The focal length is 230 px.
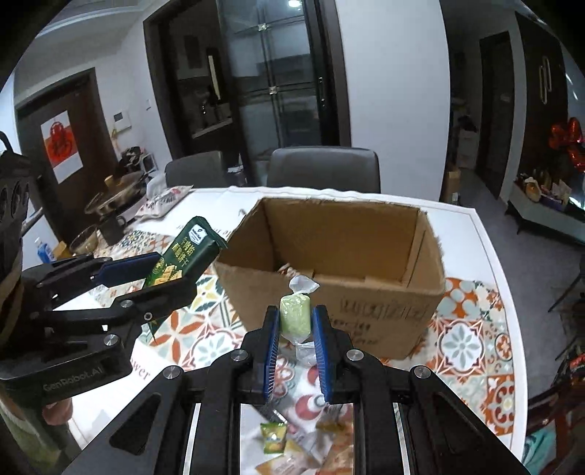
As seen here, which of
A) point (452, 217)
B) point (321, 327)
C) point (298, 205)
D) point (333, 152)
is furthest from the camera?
point (333, 152)

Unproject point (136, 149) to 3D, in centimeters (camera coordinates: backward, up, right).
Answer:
(-164.8, 101.0, -157.2)

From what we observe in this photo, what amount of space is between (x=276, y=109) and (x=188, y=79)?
1.551 metres

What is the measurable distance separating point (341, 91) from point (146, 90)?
1.688 m

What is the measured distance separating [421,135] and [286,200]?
1179 millimetres

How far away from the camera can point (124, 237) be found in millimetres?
647

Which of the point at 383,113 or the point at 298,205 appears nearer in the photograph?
the point at 298,205

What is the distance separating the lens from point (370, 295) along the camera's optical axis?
0.180 metres

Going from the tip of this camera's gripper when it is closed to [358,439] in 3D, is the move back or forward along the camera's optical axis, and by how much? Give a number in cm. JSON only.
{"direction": "back", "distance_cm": 8.7}

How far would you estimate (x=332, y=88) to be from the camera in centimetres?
107.9

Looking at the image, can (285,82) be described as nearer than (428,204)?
No

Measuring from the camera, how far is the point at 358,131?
1.154m

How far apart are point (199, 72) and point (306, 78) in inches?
73.56

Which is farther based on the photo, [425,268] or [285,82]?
[285,82]

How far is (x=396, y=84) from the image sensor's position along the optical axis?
88.1 centimetres

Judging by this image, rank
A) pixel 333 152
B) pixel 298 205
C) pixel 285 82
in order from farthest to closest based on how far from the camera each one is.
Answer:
pixel 285 82, pixel 333 152, pixel 298 205

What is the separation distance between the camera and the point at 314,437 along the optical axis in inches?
7.77

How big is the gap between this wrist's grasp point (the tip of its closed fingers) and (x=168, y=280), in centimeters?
8.8

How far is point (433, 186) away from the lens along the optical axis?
1.194 meters

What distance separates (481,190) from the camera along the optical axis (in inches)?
78.85

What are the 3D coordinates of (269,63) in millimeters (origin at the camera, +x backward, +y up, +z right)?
(-1086, 1239, -175)

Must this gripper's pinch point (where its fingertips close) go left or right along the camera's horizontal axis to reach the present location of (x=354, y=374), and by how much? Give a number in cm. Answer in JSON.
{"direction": "right", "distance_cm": 1.9}

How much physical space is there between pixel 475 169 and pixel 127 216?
12.671 feet

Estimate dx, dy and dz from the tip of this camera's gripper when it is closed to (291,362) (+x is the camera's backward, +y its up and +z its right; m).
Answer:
(-0.156, -0.116, -0.008)

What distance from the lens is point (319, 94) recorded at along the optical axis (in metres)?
1.145

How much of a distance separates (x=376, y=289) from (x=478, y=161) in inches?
141.70

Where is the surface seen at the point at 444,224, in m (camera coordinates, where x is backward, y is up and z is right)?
(-0.468, 0.068, 0.366)
